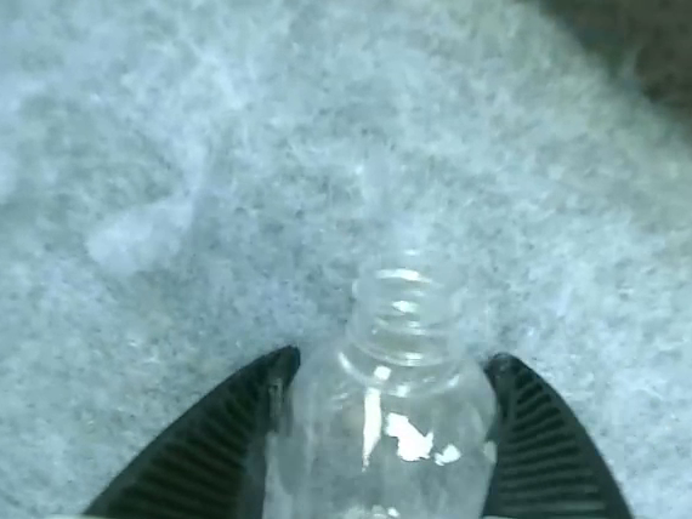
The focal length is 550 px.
In this picture, how far from the camera is the spot at pixel (385, 97)?
a) 0.04 m b) 0.21 m c) 0.45 m d) 0.10 m
Answer: d) 0.10 m
In this picture, how far from the camera is the spot at pixel (335, 263)?
a) 0.07 m b) 0.11 m
Answer: b) 0.11 m
In this picture, how far from the camera is the spot at pixel (684, 515)?
a) 0.13 m b) 0.09 m c) 0.21 m d) 0.32 m
Answer: a) 0.13 m
